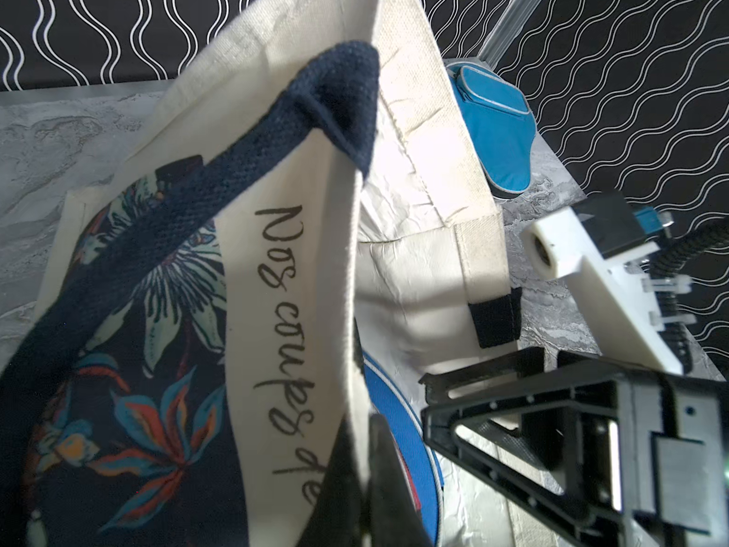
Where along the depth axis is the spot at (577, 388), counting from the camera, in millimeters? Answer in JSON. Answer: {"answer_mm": 133}
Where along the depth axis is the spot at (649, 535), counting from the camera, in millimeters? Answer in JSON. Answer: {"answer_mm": 121}
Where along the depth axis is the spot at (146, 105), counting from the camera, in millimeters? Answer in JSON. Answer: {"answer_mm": 348}
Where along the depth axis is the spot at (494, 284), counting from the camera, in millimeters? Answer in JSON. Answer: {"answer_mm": 215}
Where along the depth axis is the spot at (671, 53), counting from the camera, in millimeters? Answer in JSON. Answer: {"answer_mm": 468}
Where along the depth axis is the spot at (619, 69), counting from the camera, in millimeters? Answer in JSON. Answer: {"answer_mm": 528}
